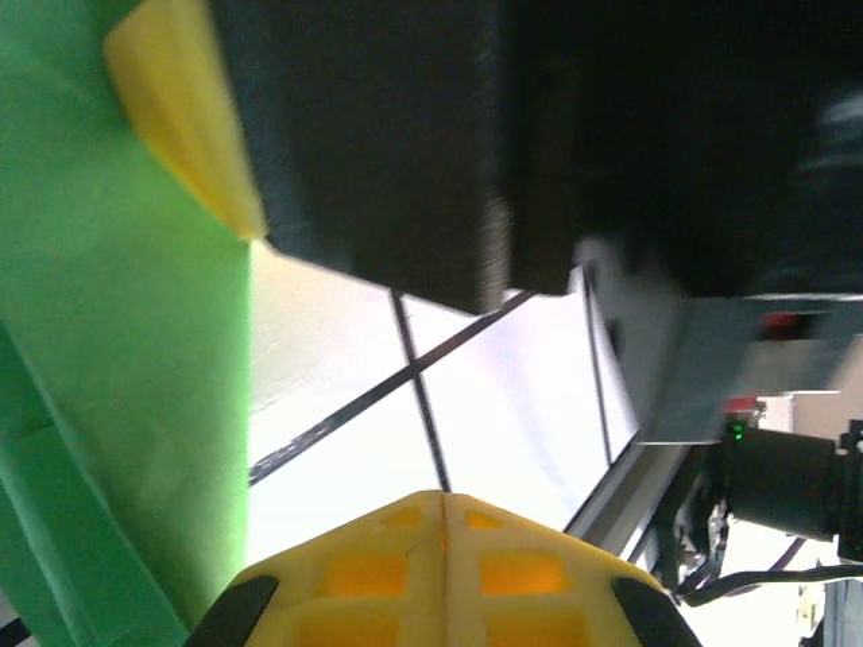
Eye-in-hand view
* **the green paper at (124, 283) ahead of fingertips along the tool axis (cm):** 1.6
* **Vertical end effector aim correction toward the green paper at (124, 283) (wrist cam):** up
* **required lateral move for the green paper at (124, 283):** left
